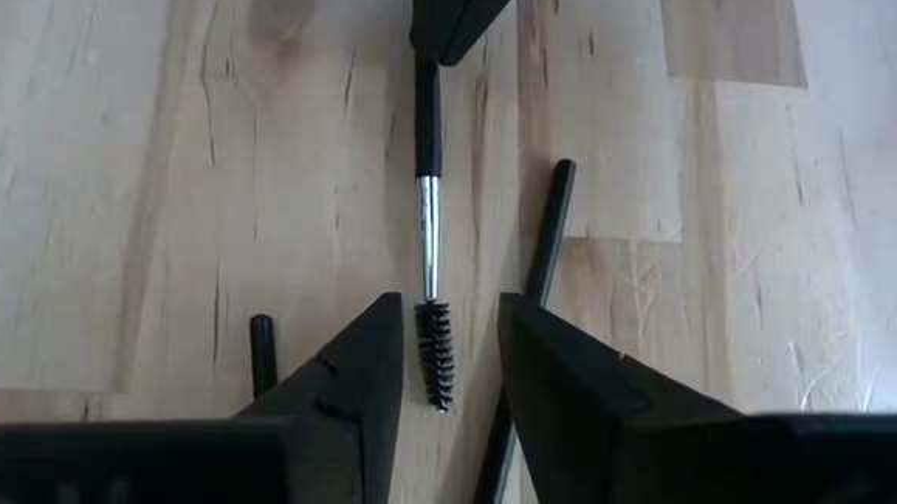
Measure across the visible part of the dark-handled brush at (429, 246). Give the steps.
True span ~ 9.0 cm
Opposite edges: (420, 58), (438, 408)
Span in the image = sqrt((438 - 420)**2 + (408 - 58)**2) = 350 px
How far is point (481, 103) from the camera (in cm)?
13.5
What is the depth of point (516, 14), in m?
0.143
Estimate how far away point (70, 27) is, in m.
0.129
